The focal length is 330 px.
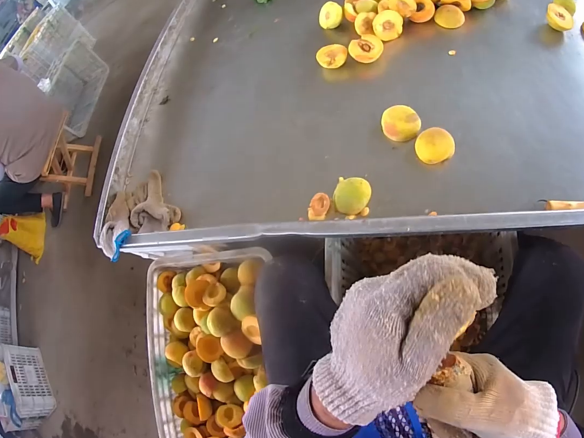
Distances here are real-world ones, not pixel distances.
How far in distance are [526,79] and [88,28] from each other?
139.54 inches

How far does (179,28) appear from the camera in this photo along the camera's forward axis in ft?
2.880

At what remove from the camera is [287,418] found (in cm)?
22.8

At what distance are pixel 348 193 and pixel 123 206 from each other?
495 millimetres

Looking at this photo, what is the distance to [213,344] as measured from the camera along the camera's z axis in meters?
0.647

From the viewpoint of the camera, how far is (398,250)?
2.689ft

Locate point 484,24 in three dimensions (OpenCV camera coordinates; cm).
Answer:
(38.0, -42.2, 52.8)

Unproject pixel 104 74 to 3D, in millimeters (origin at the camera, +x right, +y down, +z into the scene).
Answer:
(-1323, -935, 1828)

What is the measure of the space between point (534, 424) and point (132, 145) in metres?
0.883

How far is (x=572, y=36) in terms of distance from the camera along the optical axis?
440 mm

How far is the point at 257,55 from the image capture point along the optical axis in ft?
2.291

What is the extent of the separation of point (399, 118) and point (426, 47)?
218mm

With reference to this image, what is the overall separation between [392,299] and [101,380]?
148.0 cm

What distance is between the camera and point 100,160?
148.3 cm

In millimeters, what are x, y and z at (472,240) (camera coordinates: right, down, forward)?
(463, 57, 770)

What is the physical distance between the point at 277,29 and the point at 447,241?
2.256 feet

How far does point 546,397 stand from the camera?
0.551 ft

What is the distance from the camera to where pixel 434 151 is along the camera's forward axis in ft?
1.510
